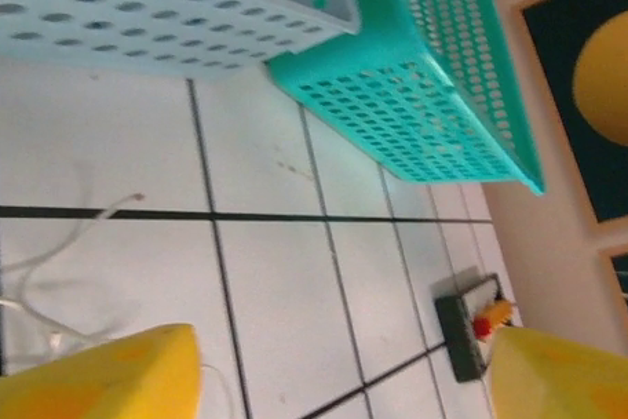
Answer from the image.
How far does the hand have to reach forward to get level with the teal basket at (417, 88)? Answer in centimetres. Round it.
~22 cm
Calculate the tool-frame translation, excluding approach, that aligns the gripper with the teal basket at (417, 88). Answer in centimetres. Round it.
right by 4 cm; down by 3 cm
